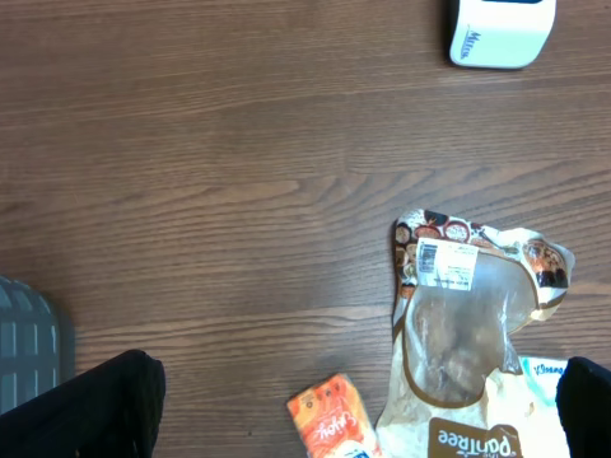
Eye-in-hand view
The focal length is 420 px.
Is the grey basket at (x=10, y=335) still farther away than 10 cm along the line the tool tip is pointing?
yep
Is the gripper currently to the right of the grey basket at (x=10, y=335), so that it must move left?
yep
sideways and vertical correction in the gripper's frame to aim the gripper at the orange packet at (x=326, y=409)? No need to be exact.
left: 2 cm, then down: 19 cm
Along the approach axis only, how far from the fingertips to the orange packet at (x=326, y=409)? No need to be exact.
16 cm
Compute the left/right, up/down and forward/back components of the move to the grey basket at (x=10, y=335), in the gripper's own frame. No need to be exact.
left: 22 cm, then down: 10 cm, then forward: 13 cm
